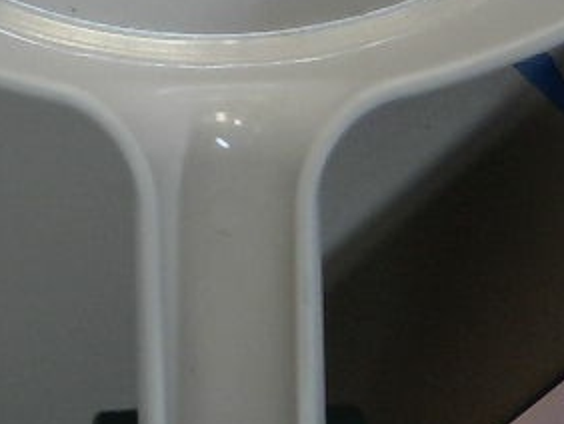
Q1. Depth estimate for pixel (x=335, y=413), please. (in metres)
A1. About 0.162 metres.

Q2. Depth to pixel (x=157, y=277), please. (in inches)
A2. About 5.6 inches.

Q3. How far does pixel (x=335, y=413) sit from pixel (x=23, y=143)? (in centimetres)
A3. About 17.4 centimetres.

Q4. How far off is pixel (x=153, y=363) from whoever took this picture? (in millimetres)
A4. About 140 millimetres.

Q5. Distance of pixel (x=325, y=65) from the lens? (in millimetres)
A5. About 165 millimetres.

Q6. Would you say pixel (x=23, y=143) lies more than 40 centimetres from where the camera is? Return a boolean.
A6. False

